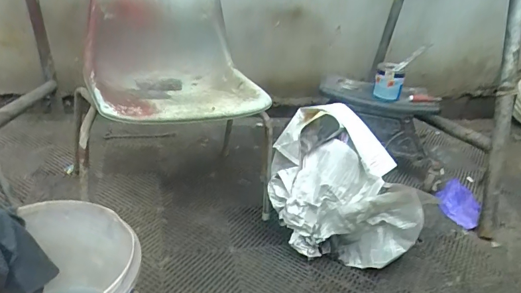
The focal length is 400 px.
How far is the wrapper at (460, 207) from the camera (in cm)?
141.9
